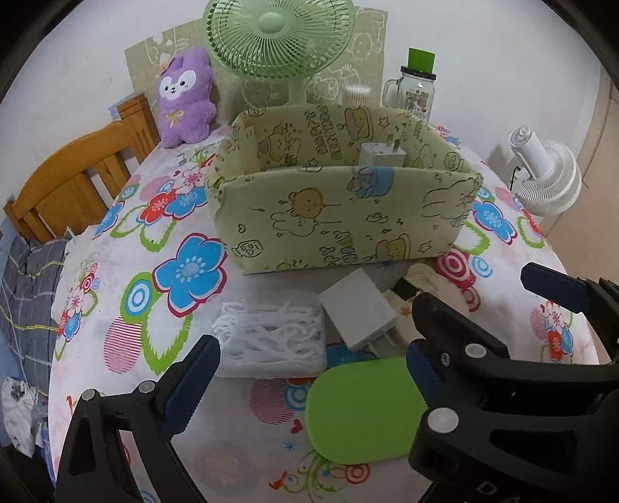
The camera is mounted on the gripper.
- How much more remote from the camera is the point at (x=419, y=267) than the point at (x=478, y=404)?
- About 158 mm.
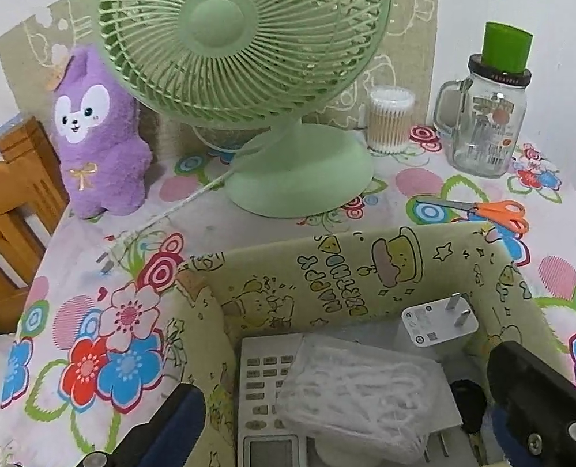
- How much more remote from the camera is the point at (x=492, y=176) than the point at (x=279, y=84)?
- About 145 mm.
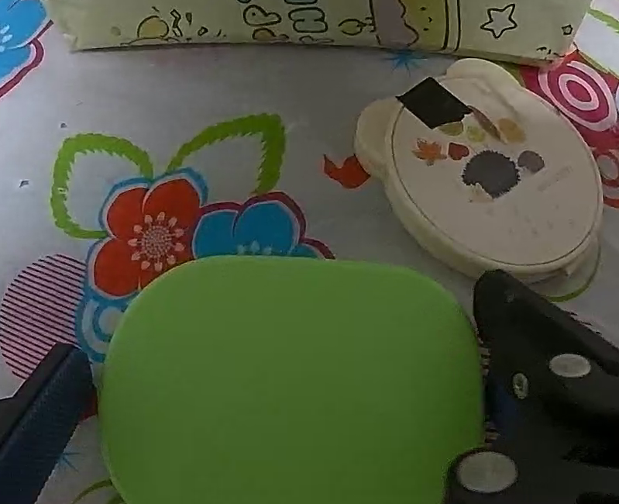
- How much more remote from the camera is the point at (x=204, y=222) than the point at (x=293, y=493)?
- About 36 mm.
